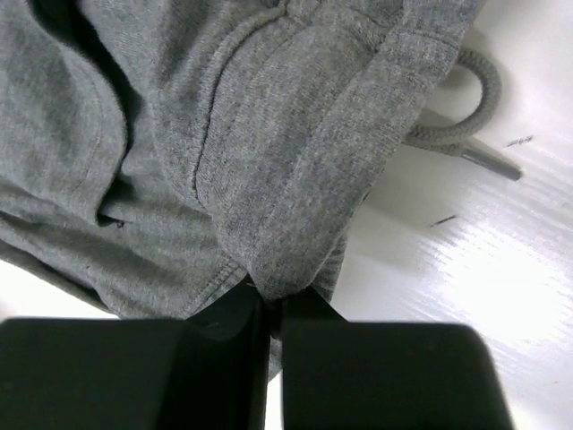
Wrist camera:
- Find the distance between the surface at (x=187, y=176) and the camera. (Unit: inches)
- 4.6 inches
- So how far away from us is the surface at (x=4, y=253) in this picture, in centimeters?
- 20.4 centimeters
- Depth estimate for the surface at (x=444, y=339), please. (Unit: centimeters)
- 3.3 centimeters
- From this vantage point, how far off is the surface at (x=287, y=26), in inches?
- 4.1 inches
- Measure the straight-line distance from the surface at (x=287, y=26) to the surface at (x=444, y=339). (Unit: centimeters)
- 10.0 centimeters
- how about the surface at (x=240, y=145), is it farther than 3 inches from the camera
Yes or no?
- yes
